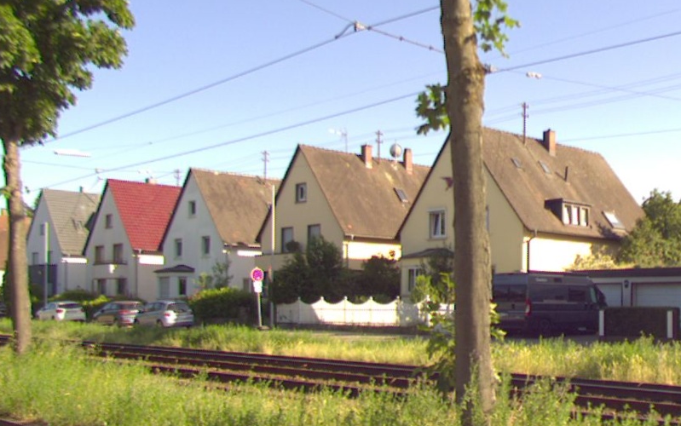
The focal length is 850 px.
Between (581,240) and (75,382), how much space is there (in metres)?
33.7

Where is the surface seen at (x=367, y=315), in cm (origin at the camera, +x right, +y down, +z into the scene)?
(126, 446, 3817)

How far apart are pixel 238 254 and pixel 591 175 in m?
25.8

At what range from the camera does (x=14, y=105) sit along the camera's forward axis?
1515 centimetres

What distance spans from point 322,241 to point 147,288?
25167mm

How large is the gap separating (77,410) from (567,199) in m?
37.0

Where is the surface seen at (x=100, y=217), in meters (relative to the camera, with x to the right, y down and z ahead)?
(-19.32, 0.57, 76.61)

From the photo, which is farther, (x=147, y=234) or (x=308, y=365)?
(x=147, y=234)

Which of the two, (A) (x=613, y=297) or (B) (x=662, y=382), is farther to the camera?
(A) (x=613, y=297)

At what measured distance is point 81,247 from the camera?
8408 cm

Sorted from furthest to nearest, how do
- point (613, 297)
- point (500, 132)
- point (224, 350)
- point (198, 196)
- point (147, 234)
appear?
point (147, 234) > point (198, 196) > point (500, 132) > point (613, 297) > point (224, 350)

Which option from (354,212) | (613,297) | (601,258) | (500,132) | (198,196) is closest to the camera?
(613,297)

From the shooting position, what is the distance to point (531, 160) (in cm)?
4464

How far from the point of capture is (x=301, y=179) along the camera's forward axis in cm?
5374

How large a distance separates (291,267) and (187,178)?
2297 cm

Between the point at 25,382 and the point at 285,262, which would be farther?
the point at 285,262

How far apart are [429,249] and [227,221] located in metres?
22.2

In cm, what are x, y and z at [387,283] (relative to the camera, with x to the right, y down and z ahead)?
(246, 352, 4430)

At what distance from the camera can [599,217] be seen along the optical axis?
1724 inches

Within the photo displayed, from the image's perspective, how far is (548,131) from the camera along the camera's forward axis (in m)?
46.4

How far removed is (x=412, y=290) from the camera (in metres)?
42.8

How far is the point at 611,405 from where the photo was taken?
11.4 m

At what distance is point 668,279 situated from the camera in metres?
32.3
